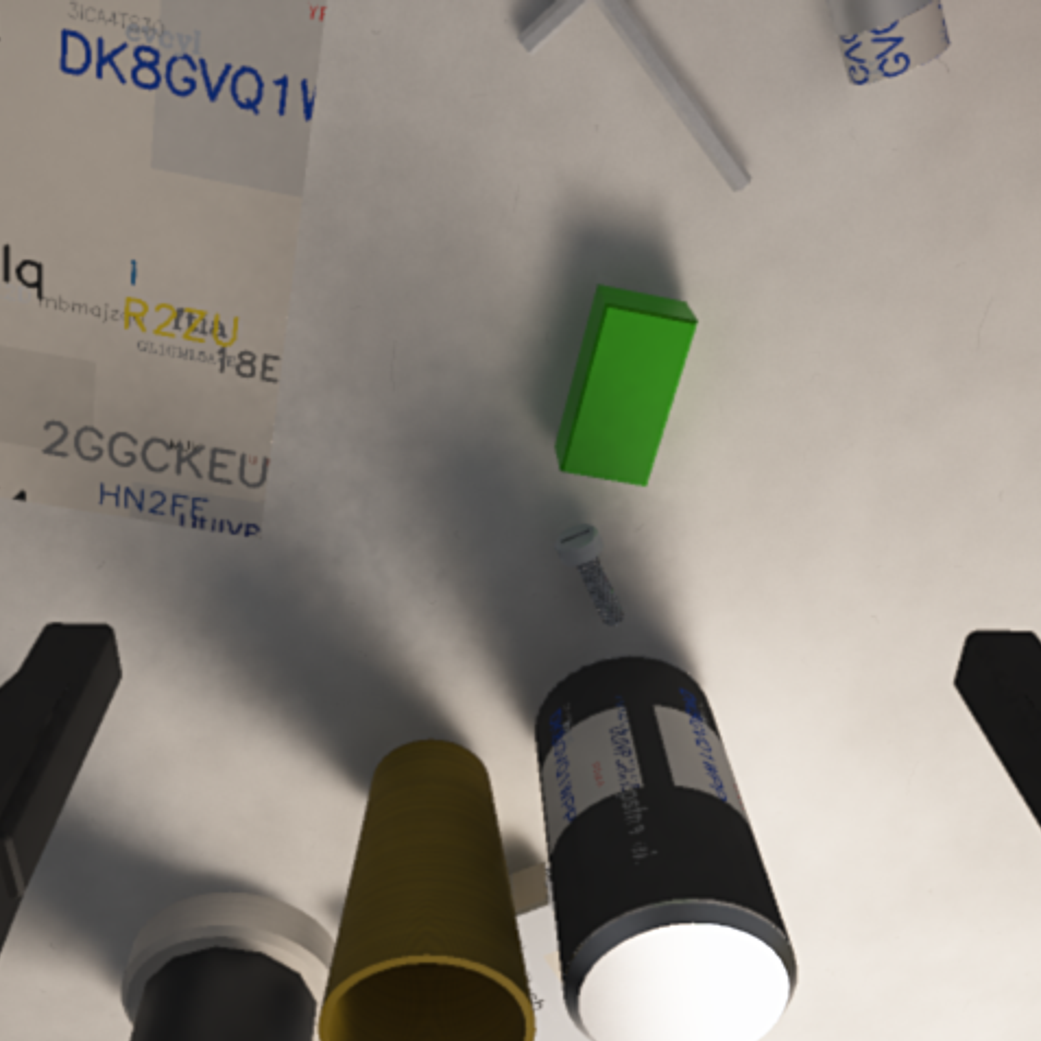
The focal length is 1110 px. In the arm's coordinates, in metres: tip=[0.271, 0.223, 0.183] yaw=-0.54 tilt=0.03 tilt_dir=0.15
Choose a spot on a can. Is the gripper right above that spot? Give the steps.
Can: pixel (655, 865)
Where the gripper would land: (485, 236)
Offset right in the image ≈ 0.046 m
Offset up in the image ≈ -0.149 m
Image right, in the arm's axes = (cos(yaw), sin(yaw)) = (cos(-0.54), sin(-0.54)) = (0.858, -0.514)
Image up, in the arm's axes = (-sin(yaw), cos(yaw)) = (0.514, 0.858)
Move = offset right × image right + offset up × image up = 0.046 × (0.858, -0.514) + (-0.149) × (0.514, 0.858) = (-0.037, -0.151) m
Goal = tip + move = (0.271, 0.223) + (-0.037, -0.151) = (0.234, 0.072) m
Distance to move = √((-0.037)² + (-0.151)²) = 0.155 m
Lined up (within 0.02 m)? 0.155 ≥ 0.02, so no
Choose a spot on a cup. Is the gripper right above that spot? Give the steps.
Cup: pixel (428, 913)
Where the gripper would land: (485, 236)
Offset right in the image ≈ -0.018 m
Offset up in the image ≈ -0.181 m
Image right, in the arm's axes = (cos(yaw), sin(yaw)) = (cos(-0.54), sin(-0.54)) = (0.858, -0.514)
Image up, in the arm's axes = (-sin(yaw), cos(yaw)) = (0.514, 0.858)
Move = offset right × image right + offset up × image up = -0.018 × (0.858, -0.514) + (-0.181) × (0.514, 0.858) = (-0.108, -0.146) m
Goal = tip + move = (0.271, 0.223) + (-0.108, -0.146) = (0.163, 0.077) m
Distance to move = √((-0.108)² + (-0.146)²) = 0.182 m
Lined up (within 0.02 m)? 0.182 ≥ 0.02, so no
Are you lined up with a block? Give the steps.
Block: pixel (625, 385)
Where the gripper would land: (485, 236)
Offset right in the image ≈ 0.042 m
Offset up in the image ≈ -0.039 m
Image right, in the arm's axes = (cos(yaw), sin(yaw)) = (cos(-0.54), sin(-0.54)) = (0.858, -0.514)
Image up, in the arm's axes = (-sin(yaw), cos(yaw)) = (0.514, 0.858)
Move = offset right × image right + offset up × image up = 0.042 × (0.858, -0.514) + (-0.039) × (0.514, 0.858) = (0.016, -0.055) m
Goal = tip + move = (0.271, 0.223) + (0.016, -0.055) = (0.287, 0.168) m
Distance to move = √(0.016² + (-0.055)²) = 0.057 m
Lined up (within 0.02 m)? 0.057 ≥ 0.02, so no
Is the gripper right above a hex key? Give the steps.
Hex key: pixel (653, 70)
Where the gripper would land: (485, 236)
Offset right in the image ≈ 0.046 m
Offset up in the image ≈ 0.046 m
Image right, in the arm's axes = (cos(yaw), sin(yaw)) = (cos(-0.54), sin(-0.54)) = (0.858, -0.514)
Image up, in the arm's axes = (-sin(yaw), cos(yaw)) = (0.514, 0.858)
Move = offset right × image right + offset up × image up = 0.046 × (0.858, -0.514) + 0.046 × (0.514, 0.858) = (0.063, 0.016) m
Goal = tip + move = (0.271, 0.223) + (0.063, 0.016) = (0.334, 0.239) m
Distance to move = √(0.063² + 0.016²) = 0.065 m
Lined up (within 0.02 m)? 0.065 ≥ 0.02, so no
